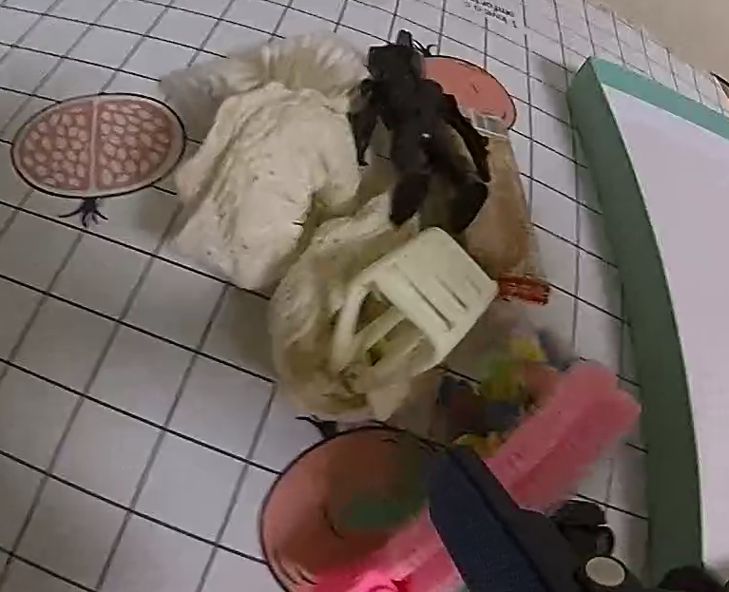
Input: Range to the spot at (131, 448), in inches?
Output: I'd estimate 6.7 in.
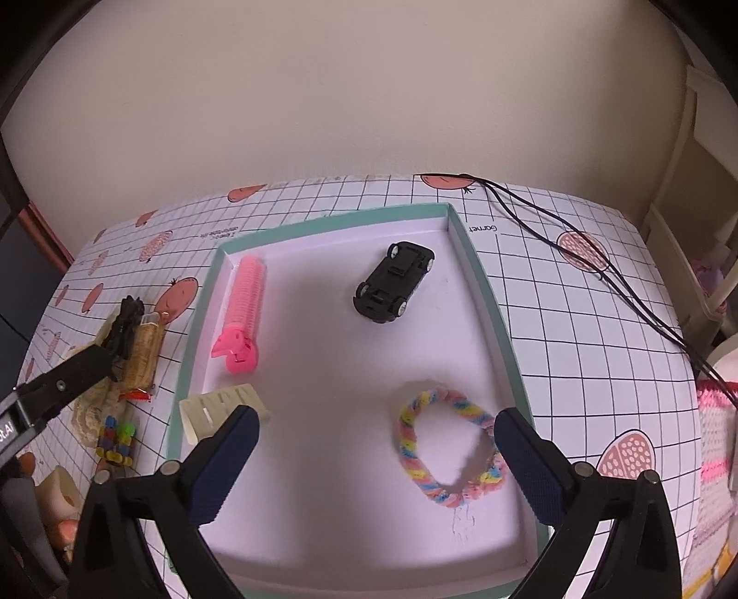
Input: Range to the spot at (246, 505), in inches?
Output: I'd estimate 5.8 in.
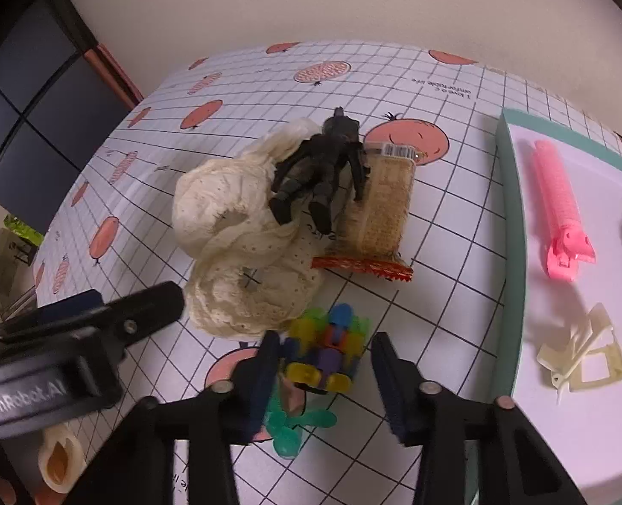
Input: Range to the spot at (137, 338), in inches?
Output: I'd estimate 3.2 in.
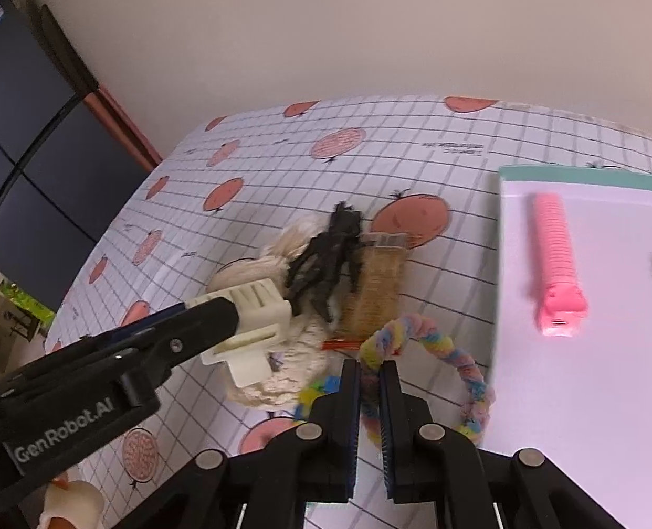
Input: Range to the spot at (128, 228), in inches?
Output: I'd estimate 23.0 in.
